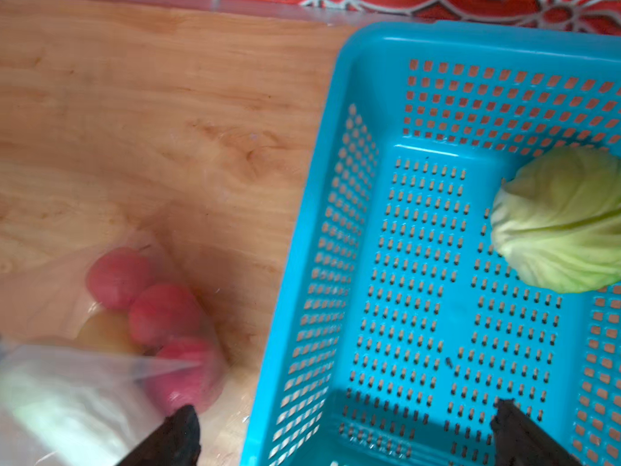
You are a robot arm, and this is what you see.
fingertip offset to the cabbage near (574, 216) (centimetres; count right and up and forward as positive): [15.1, 1.4, 12.1]
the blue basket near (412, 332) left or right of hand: right
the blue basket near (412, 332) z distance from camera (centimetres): 28.2
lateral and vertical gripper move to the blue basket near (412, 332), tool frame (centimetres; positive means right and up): [6.4, -10.7]
